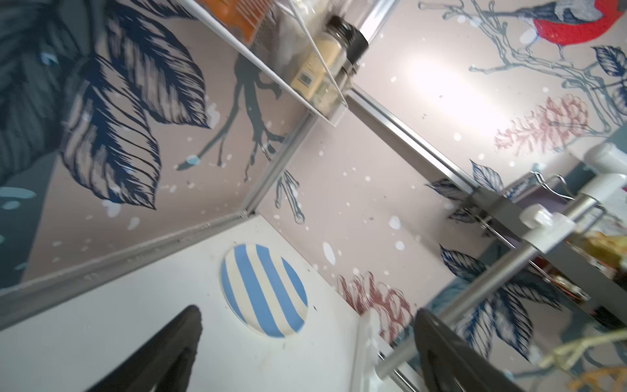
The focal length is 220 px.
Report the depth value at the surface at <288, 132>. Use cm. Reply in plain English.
Seen from the camera, the surface at <288, 132> lies at a depth of 59.7 centimetres.
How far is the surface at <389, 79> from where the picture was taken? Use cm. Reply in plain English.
Seen from the camera, the surface at <389, 79> lies at a depth of 54.3 centimetres.
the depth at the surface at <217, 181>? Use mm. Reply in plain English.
The z-distance from the camera to the surface at <217, 181> is 472 millimetres.
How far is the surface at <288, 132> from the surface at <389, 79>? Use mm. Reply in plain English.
Measured point to point, the surface at <288, 132> and the surface at <389, 79> are 282 millimetres apart.
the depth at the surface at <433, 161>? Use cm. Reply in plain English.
The depth of the surface at <433, 161> is 51.6 centimetres.
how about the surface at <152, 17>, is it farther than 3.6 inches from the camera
Yes.
